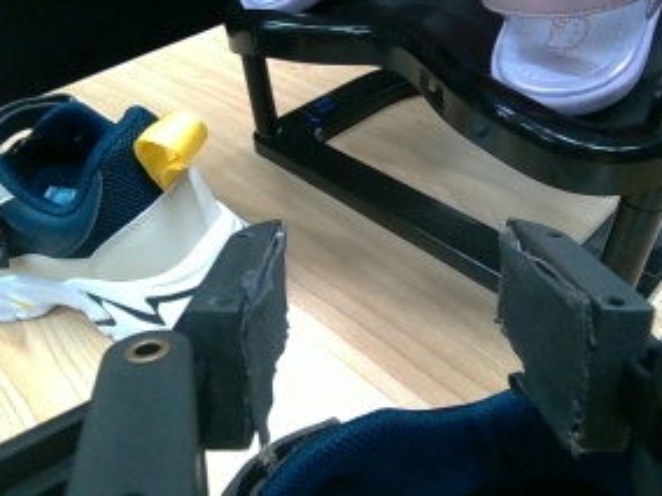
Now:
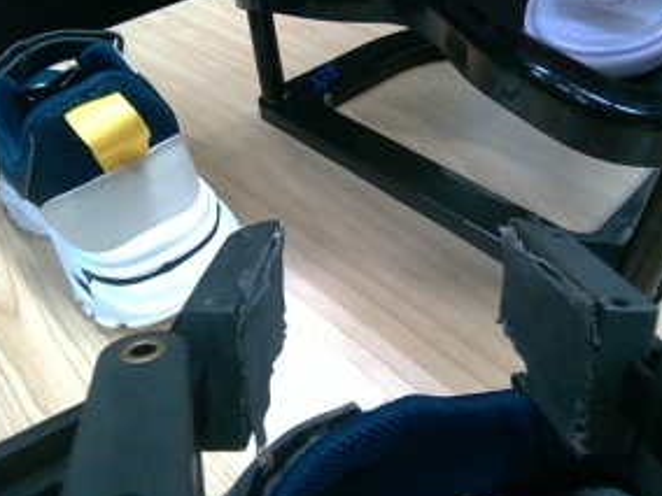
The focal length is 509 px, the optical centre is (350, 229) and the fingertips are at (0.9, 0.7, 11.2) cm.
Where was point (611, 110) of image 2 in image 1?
[571, 146]
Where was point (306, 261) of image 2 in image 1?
[298, 289]
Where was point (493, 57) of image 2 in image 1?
[464, 98]
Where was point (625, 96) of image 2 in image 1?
[581, 133]
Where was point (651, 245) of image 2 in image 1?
[618, 266]
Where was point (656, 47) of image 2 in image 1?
[607, 88]
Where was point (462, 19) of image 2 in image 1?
[436, 63]
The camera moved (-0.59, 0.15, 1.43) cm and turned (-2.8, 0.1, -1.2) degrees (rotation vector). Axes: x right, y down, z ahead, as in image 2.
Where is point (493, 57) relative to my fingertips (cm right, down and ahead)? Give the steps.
Match in image 1: (464, 98)
Lens distortion: small
Corrected for the turn = (464, 98) rotated by (2.8, -0.1, 1.2) degrees = (468, 74)
Shift in x = 468 - 493 = -25 px
Pixels from centre = 468 - 350 = 118 px
Depth = (focal length * move right - pixels from centre * move ahead) / shift = (509 * (-0.59) - 118 * 1.43) / (-25) = (-300.31 - 168.74) / (-25) = -469.05 / (-25) = 18.8 cm
Right of the camera = (x - centre x) * depth / focal length = (493 - 350) * 18.8 / 509 = 5.3 cm
Down from the camera = (y - centre y) * depth / focal length = (57 - 229) * 18.8 / 509 = -6.4 cm
From the fingertips = (right, down, depth) - fingertips = (5.3, -6.4, 18.8) - (0.9, 0.7, 11.2) = (4.4, -7.1, 7.6) cm
Between the fingers? no
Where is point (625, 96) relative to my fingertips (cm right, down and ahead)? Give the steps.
Match in image 1: (581, 133)
Lens distortion: small
Corrected for the turn = (581, 133) rotated by (2.8, -0.1, 1.2) degrees = (585, 112)
Shift in x = 585 - 625 = -40 px
Pixels from centre = 585 - 350 = 235 px
Depth = (focal length * move right - pixels from centre * move ahead) / shift = (509 * (-0.59) - 235 * 1.43) / (-40) = (-300.31 - 336.05) / (-40) = -636.36 / (-40) = 15.9 cm
Right of the camera = (x - centre x) * depth / focal length = (625 - 350) * 15.9 / 509 = 8.6 cm
Down from the camera = (y - centre y) * depth / focal length = (96 - 229) * 15.9 / 509 = -4.2 cm
From the fingertips = (right, down, depth) - fingertips = (8.6, -4.2, 15.9) - (0.9, 0.7, 11.2) = (7.7, -4.9, 4.7) cm
Between the fingers? no
